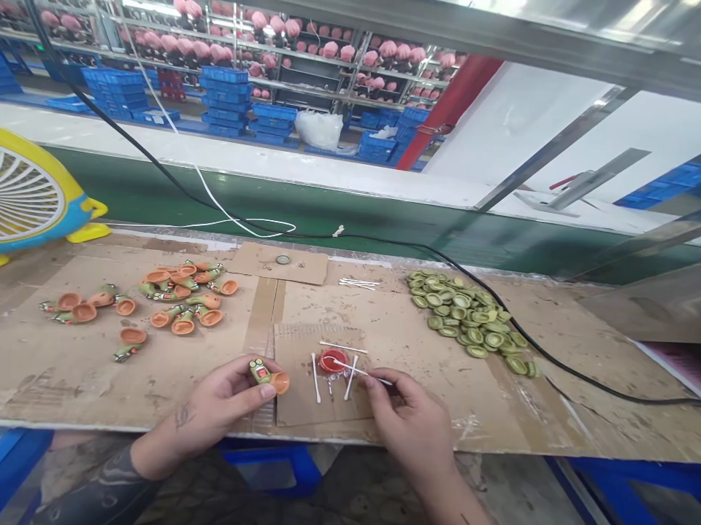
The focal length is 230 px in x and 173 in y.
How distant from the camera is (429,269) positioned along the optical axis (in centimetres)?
60.8

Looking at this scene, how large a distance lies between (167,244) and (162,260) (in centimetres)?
6.2

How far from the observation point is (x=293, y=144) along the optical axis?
305.8cm

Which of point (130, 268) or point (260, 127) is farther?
point (260, 127)

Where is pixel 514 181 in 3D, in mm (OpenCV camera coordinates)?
(533, -361, 942)

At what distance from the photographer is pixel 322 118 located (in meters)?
2.907

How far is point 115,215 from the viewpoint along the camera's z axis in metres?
0.419

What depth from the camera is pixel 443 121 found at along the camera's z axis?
1684 mm

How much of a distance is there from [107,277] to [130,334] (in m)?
0.161

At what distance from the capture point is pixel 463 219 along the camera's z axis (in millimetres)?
979

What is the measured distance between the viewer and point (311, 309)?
1.335 feet

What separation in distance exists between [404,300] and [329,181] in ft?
2.145

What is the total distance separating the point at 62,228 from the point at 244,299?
36.4 cm

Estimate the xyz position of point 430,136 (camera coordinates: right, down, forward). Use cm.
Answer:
(50.1, -110.4, 169.7)

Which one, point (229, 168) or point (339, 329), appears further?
point (229, 168)

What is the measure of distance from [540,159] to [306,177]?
0.725 metres

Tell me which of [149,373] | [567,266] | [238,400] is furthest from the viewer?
[567,266]

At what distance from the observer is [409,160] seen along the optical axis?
5.950 ft

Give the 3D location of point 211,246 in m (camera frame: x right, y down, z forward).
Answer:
(-0.294, -0.047, 0.436)

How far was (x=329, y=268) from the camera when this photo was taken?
0.498 m

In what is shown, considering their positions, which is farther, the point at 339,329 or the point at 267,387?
the point at 339,329

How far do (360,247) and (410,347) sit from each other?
309 mm

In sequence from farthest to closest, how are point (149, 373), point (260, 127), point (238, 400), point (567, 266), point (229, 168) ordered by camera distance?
point (260, 127), point (567, 266), point (229, 168), point (149, 373), point (238, 400)
